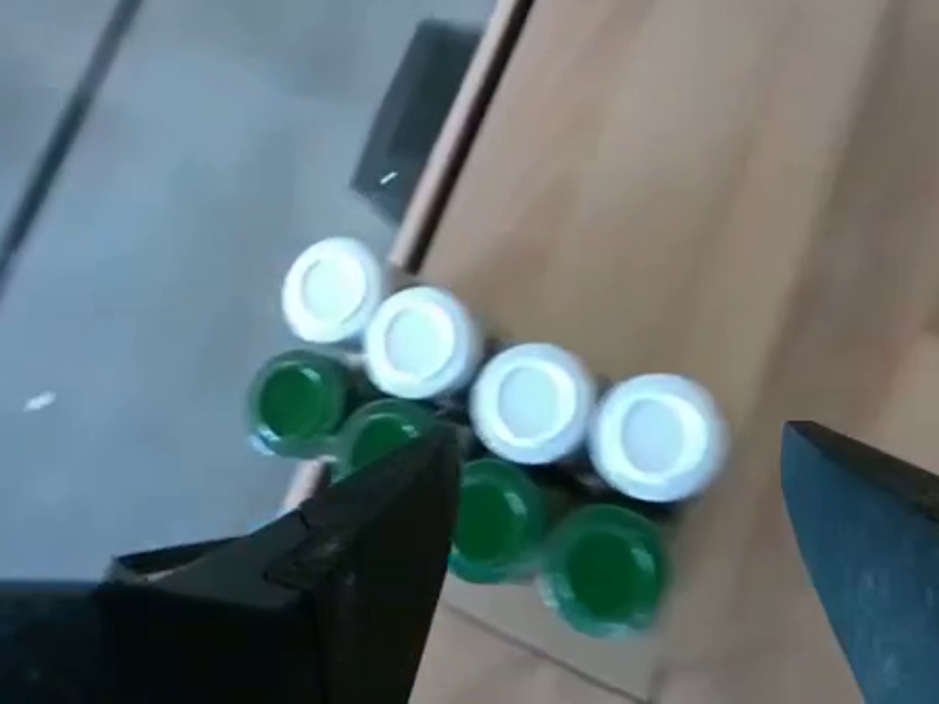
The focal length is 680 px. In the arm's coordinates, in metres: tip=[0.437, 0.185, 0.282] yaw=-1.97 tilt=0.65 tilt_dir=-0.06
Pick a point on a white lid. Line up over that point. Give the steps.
White lid: pixel (661, 430)
Spot straight below the gripper: (673, 483)
Gap right in the image: about -0.003 m
Gap up in the image: about 0.018 m
Image right, in the arm's axes = (cos(yaw), sin(yaw)) = (cos(-1.97), sin(-1.97)) = (-0.389, -0.921)
Image up, in the arm's axes = (-sin(yaw), cos(yaw)) = (0.921, -0.389)
Move = gap right * image right + gap up * image up = -0.003 * (-0.389, -0.921) + 0.018 * (0.921, -0.389) = (0.018, -0.004) m
Target = tip + move = (0.437, 0.185) + (0.018, -0.004) = (0.455, 0.181) m
Distance to move = sqrt(0.018^2 + (-0.004)^2) = 0.018 m
Lined up already (within 0.02 m)? 0.018 < 0.02, so yes
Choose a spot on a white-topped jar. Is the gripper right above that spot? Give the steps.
White-topped jar: pixel (425, 340)
Spot straight below the gripper: (673, 483)
Gap right in the image: about -0.091 m
Gap up in the image: about 0.055 m
Image right, in the arm's axes = (cos(yaw), sin(yaw)) = (cos(-1.97), sin(-1.97)) = (-0.389, -0.921)
Image up, in the arm's axes = (-sin(yaw), cos(yaw)) = (0.921, -0.389)
Move = gap right * image right + gap up * image up = -0.091 * (-0.389, -0.921) + 0.055 * (0.921, -0.389) = (0.086, 0.062) m
Target = tip + move = (0.437, 0.185) + (0.086, 0.062) = (0.523, 0.247) m
Distance to move = sqrt(0.086^2 + 0.062^2) = 0.106 m
Lined up (within 0.02 m)? 0.106 >= 0.02, so no
